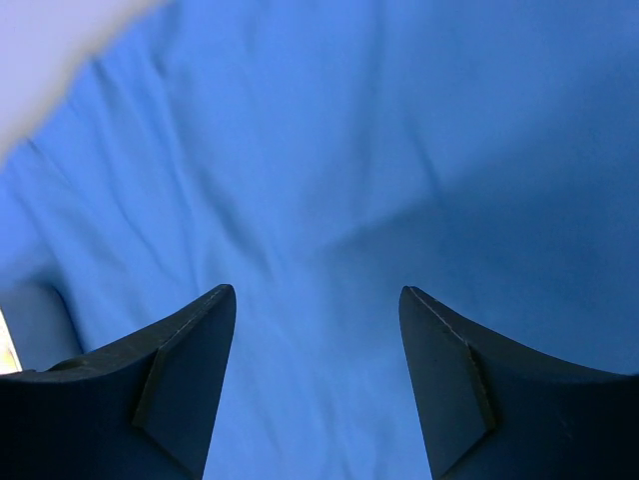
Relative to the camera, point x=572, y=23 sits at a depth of 14.3 cm.
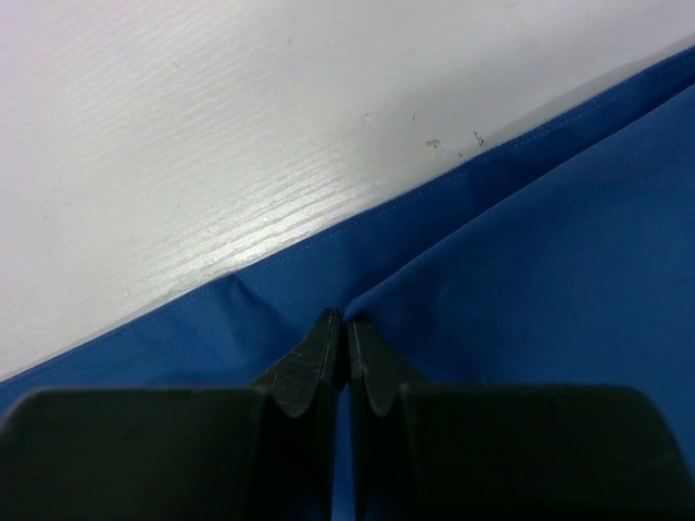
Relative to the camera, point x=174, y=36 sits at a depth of 15.6 cm.
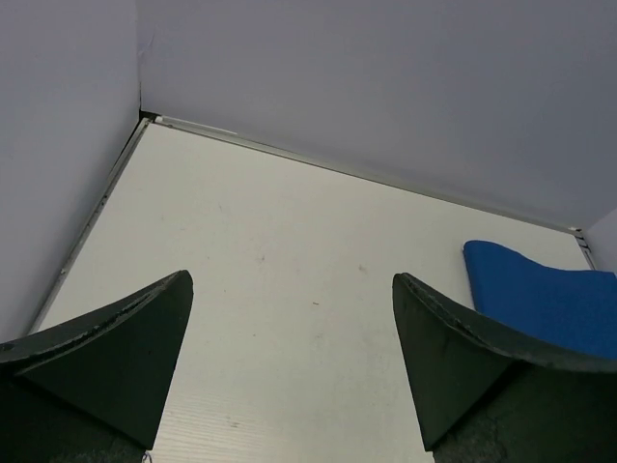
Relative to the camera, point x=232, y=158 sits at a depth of 81.1 cm.
